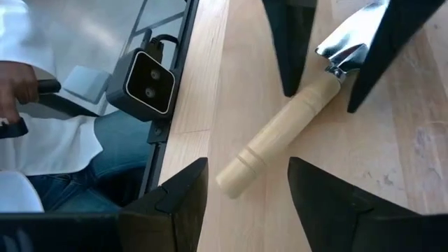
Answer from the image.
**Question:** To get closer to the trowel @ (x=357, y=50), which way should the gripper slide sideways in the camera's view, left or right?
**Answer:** right

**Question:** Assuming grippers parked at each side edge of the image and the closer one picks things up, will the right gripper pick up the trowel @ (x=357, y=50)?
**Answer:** yes

